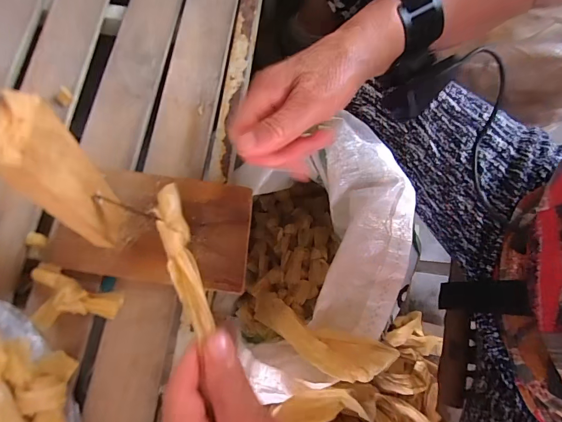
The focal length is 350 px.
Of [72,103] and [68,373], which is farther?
[72,103]

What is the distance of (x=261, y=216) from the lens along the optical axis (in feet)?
1.704

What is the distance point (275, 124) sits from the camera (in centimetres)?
22.6

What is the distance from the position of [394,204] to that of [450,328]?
0.656 ft

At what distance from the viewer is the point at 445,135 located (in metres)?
0.403

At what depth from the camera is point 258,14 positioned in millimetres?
417

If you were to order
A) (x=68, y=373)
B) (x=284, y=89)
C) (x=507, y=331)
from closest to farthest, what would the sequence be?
(x=284, y=89) → (x=68, y=373) → (x=507, y=331)

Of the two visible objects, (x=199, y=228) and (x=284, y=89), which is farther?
(x=199, y=228)

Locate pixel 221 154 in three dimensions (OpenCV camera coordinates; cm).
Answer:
(-6.2, -5.9, 36.7)

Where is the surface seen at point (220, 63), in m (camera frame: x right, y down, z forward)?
(-0.068, -0.167, 0.398)

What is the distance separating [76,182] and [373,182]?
0.270 meters

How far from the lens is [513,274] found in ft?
1.090

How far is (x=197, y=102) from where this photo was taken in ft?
1.255

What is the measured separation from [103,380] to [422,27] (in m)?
0.390

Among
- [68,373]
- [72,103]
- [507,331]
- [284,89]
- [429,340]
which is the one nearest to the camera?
[284,89]

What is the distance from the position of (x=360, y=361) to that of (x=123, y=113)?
1.134ft

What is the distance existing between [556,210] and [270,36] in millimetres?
629

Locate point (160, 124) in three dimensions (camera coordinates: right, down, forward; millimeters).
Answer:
(-127, -92, 373)

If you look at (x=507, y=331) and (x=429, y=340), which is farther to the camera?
(x=429, y=340)

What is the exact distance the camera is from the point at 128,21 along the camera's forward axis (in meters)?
0.408

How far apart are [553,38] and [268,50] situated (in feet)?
1.567

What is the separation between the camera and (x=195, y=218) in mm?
336

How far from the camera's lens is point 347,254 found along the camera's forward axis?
0.346m
